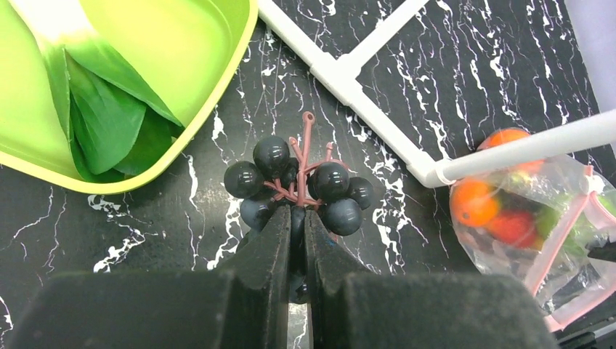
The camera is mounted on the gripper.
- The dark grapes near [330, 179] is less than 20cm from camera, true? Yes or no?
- Yes.
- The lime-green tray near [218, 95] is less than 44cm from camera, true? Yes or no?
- Yes.
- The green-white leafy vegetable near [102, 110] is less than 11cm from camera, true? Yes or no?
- No.
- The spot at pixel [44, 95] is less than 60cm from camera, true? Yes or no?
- Yes.
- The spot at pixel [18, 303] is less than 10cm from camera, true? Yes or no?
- No.
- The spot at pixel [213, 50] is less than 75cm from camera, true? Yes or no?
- Yes.
